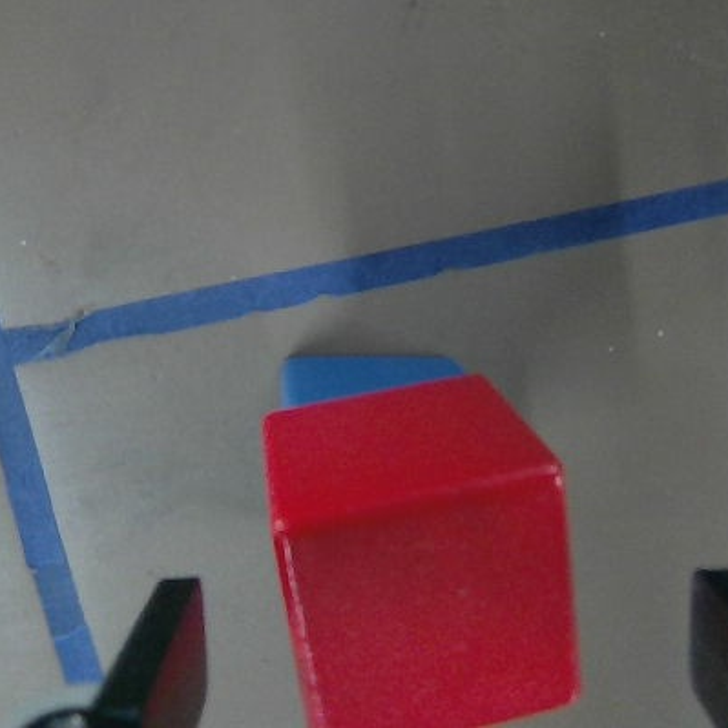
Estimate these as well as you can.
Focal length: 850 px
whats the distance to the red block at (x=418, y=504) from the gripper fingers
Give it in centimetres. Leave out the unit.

3.2

